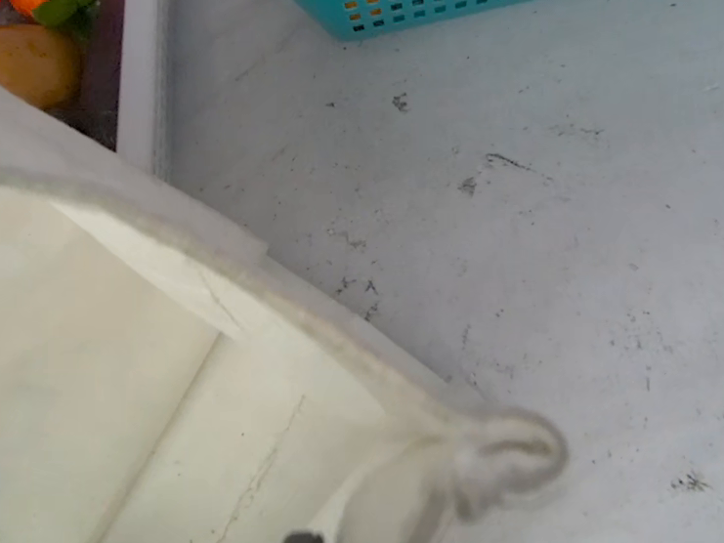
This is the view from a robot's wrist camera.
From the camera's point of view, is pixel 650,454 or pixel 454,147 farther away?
pixel 454,147
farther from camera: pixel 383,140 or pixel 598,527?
pixel 383,140
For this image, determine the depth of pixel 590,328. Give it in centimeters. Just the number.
29.5
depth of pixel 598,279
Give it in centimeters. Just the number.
29.9
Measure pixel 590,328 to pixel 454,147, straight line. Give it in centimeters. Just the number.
10.1
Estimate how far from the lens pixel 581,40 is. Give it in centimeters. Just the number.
32.8
